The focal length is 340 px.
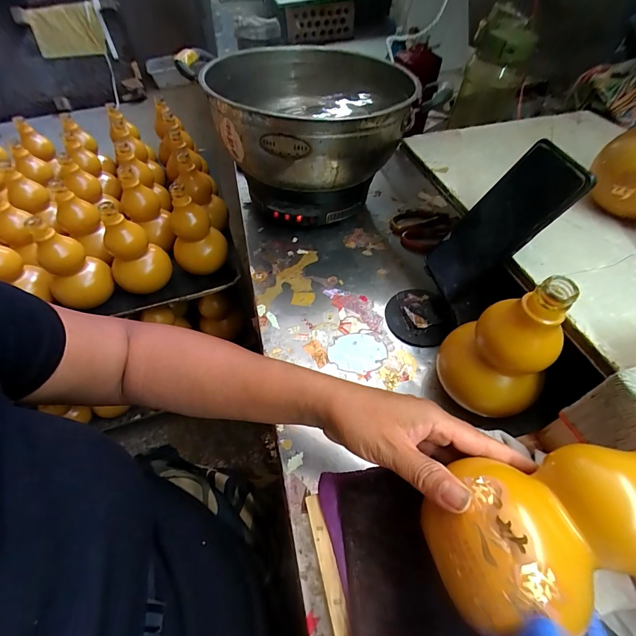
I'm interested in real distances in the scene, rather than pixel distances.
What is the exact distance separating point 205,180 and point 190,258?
162mm

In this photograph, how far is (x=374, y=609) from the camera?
23.9cm

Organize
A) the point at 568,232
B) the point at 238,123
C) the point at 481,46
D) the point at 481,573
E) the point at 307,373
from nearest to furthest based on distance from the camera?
the point at 481,573 < the point at 307,373 < the point at 568,232 < the point at 238,123 < the point at 481,46

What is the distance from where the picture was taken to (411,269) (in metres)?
0.523

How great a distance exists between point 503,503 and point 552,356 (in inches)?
6.12

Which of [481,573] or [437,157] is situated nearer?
[481,573]

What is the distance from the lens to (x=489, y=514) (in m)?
0.194

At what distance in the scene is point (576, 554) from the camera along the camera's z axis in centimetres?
19.8

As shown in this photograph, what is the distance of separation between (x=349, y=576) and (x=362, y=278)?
1.166 ft

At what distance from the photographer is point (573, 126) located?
0.519 m

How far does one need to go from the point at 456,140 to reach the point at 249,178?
310 millimetres

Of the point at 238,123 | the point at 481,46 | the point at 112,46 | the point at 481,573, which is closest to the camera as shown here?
the point at 481,573

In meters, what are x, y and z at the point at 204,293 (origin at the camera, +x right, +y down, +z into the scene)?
(-0.217, -0.048, 0.656)

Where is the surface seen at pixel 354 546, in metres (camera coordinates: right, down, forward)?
(0.028, 0.174, 0.262)

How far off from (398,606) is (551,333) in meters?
0.234

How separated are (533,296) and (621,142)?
0.805 ft

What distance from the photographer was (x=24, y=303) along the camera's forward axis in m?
0.239

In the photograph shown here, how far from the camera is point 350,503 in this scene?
0.278 m

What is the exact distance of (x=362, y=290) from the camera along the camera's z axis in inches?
19.18

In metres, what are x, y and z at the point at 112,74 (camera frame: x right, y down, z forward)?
(-1.092, -1.295, 1.821)

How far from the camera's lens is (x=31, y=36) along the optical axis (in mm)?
1904

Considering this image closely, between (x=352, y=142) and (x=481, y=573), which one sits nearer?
(x=481, y=573)
